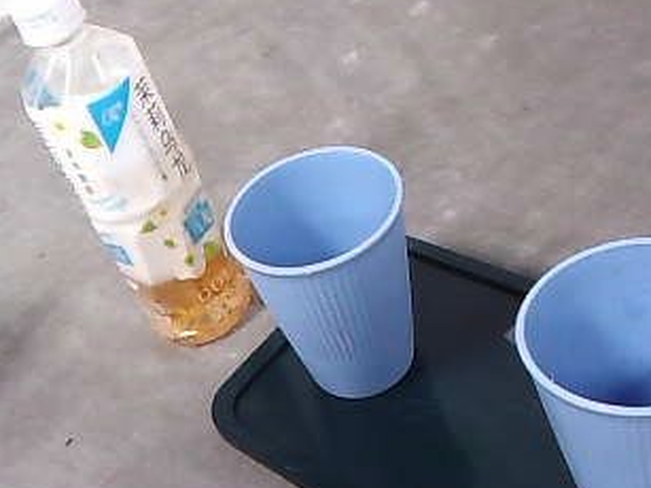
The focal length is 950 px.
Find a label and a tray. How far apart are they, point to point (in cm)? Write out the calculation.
Label: at (117, 147), depth ≈ 43.4 cm
Tray: at (444, 463), depth ≈ 44.0 cm
Offset in the image plane ≈ 20.8 cm
Depth offset = 44.0 - 43.4 = 0.6 cm
Distance = √(offset in the image plane² + depth offset²) = √(20.8² + 0.6²) = 20.8 cm
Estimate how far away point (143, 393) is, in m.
0.532
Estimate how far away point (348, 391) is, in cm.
47.6
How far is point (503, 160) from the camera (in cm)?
56.9
